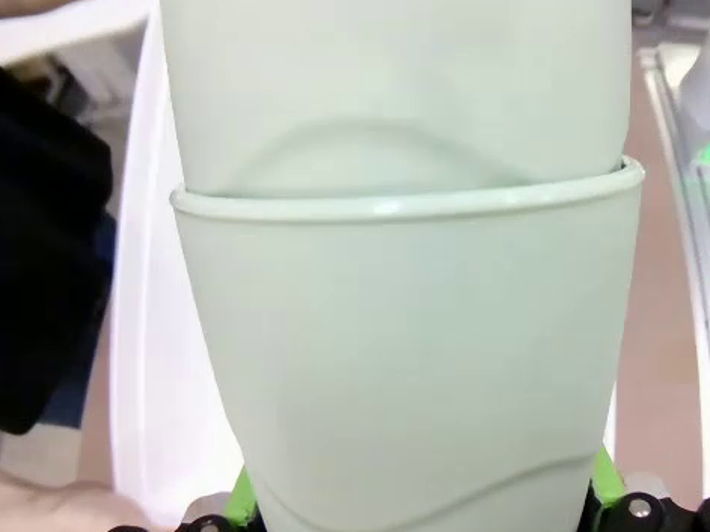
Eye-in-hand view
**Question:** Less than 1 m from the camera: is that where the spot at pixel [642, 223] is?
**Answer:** Yep.

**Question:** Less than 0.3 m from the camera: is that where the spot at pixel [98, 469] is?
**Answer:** Nope.

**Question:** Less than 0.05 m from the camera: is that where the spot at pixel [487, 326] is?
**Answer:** Nope.

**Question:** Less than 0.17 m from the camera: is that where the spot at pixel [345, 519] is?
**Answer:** Yep.

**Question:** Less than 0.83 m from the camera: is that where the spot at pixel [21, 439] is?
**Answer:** Nope.

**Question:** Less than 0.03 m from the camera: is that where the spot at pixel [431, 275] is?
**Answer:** Nope.

